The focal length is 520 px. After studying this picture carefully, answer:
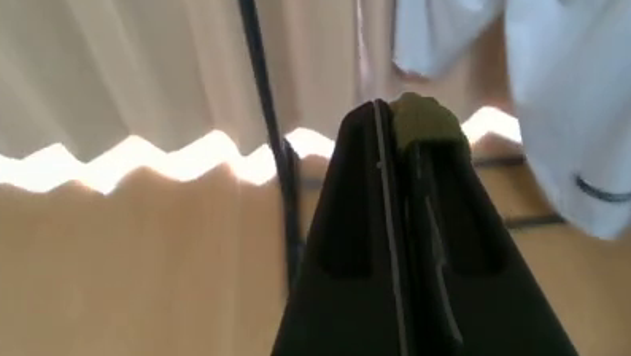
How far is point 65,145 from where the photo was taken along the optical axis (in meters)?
1.187

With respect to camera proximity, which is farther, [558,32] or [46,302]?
[46,302]

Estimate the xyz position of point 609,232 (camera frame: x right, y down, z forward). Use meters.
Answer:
(0.420, 0.078, 0.719)

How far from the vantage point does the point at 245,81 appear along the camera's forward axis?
3.379 ft

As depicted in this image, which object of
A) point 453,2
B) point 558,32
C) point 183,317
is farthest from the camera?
point 183,317

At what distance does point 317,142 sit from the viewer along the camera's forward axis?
119.4cm

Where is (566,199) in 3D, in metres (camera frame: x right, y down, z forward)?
(0.371, 0.031, 0.747)

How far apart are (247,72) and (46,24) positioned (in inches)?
14.22

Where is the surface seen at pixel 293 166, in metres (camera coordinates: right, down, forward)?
(-0.048, -0.030, 1.171)

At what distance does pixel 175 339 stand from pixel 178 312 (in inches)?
2.00

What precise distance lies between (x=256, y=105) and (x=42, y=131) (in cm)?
46.9

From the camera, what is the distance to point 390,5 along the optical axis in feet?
2.906

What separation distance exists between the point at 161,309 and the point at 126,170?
365mm

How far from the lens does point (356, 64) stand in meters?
0.988

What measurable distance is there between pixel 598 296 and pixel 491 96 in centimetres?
43.9

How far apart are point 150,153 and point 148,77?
0.861ft

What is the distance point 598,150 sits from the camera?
2.130ft

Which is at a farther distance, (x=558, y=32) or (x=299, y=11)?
(x=299, y=11)

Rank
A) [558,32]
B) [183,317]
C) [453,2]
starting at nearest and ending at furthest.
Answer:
[558,32]
[453,2]
[183,317]

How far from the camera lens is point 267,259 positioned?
1.045 metres

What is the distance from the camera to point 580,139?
0.667 m

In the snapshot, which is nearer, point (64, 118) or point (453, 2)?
point (453, 2)

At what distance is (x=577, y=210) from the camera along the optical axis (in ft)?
2.397
